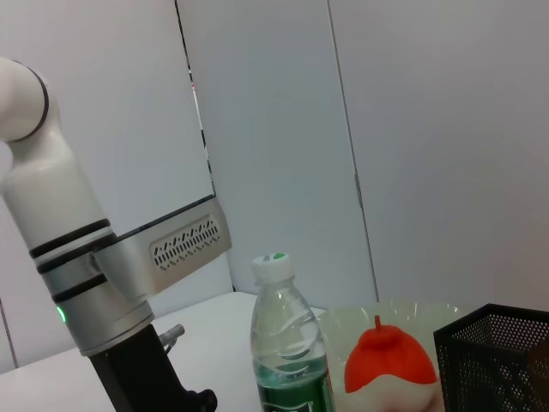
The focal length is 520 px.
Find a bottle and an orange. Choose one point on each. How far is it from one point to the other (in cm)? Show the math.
Bottle: at (287, 348), depth ≈ 40.0 cm
Orange: at (388, 361), depth ≈ 48.3 cm
Gap in the image plane ≈ 10.0 cm
Depth gap = 48.3 - 40.0 = 8.3 cm
Straight-line distance = √(gap in the image plane² + depth gap²) = √(10.0² + 8.3²) = 13.0 cm
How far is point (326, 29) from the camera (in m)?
0.683
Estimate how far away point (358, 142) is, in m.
0.685
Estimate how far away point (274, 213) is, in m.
0.876
